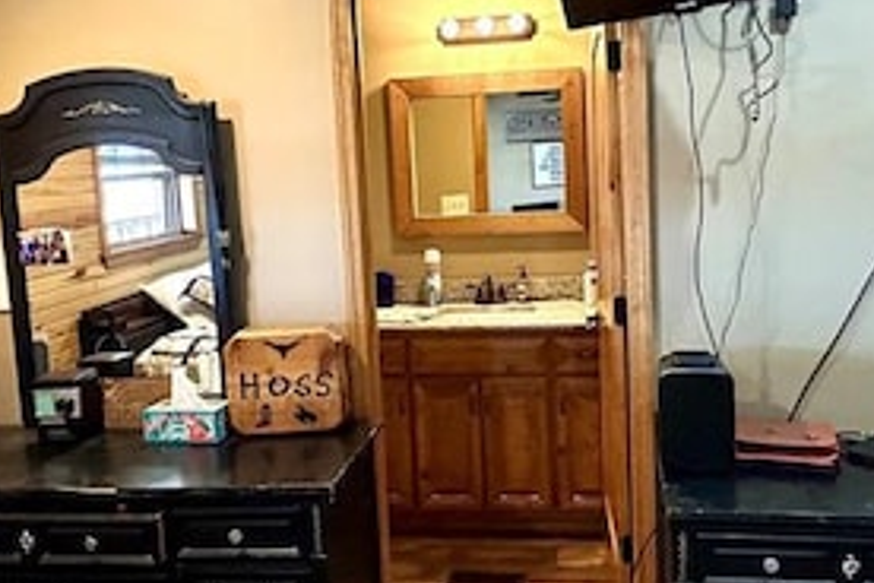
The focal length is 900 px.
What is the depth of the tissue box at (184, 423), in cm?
248.0
